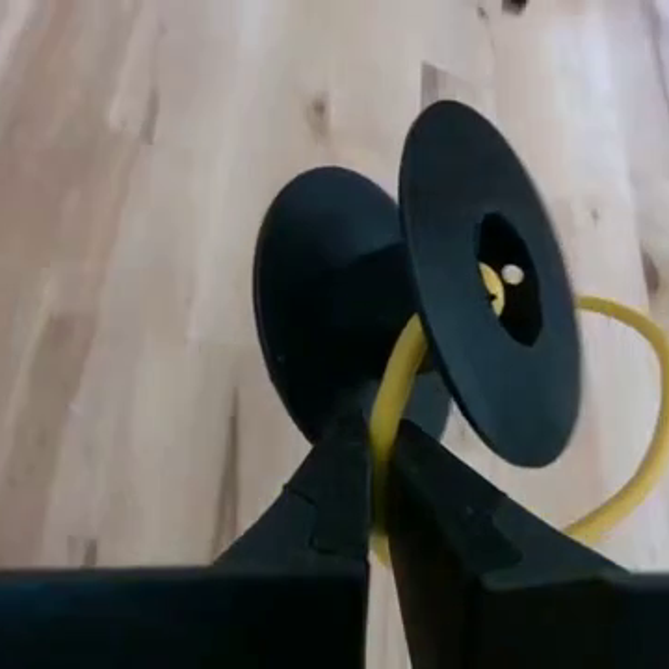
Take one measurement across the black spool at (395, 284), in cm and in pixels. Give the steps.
True size ~ 6.3 cm
Edge pixels: (255, 284), (567, 284)
Apparent size = 567 - 255 = 312 px
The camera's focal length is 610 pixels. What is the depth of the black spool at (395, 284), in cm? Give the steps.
Depth = focal length * true size / apparent size = 610 * 6.3 / 312 = 12.3 cm
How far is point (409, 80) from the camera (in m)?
0.295
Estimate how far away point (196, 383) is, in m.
0.202
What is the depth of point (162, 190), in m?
0.224
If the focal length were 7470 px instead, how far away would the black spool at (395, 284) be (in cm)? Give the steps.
Depth = focal length * true size / apparent size = 7470 * 6.3 / 312 = 150.8 cm
